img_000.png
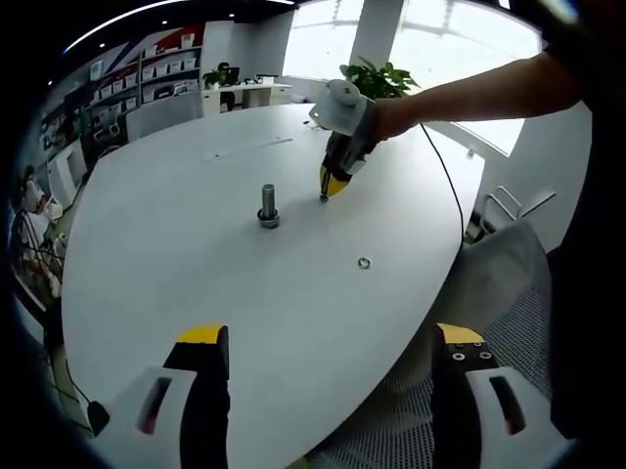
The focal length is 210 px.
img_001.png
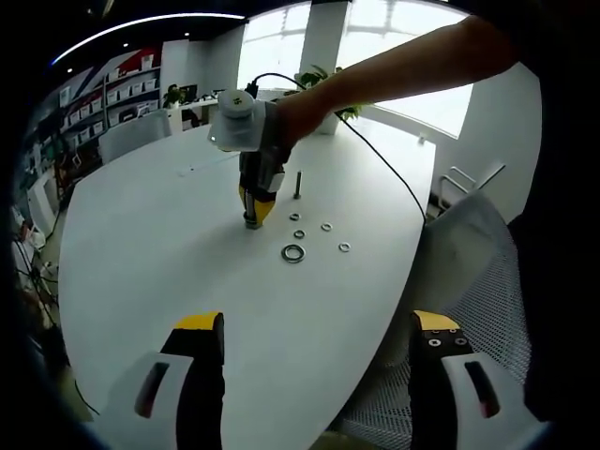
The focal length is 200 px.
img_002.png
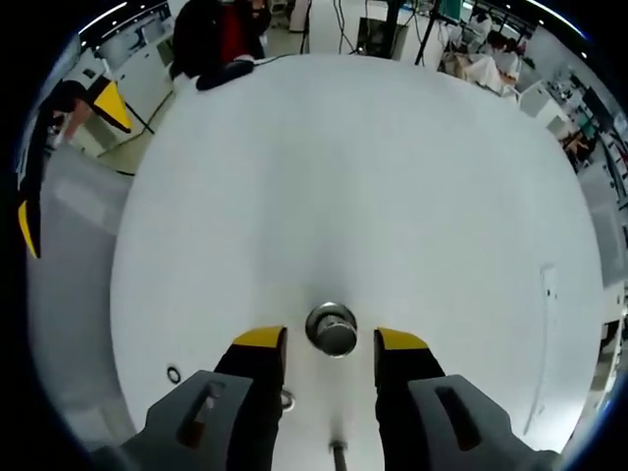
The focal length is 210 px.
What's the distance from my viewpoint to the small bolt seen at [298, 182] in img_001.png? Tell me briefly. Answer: Looks like 39.2 cm.
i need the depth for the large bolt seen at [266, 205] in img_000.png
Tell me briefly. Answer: Roughly 28.8 cm.
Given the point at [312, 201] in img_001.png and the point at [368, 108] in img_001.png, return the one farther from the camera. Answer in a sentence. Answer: The point at [368, 108] in img_001.png is the farther one.
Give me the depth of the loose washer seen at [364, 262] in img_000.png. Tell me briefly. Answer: 29.3 cm or so.
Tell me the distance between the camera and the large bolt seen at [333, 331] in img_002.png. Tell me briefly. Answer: About 9.0 cm.
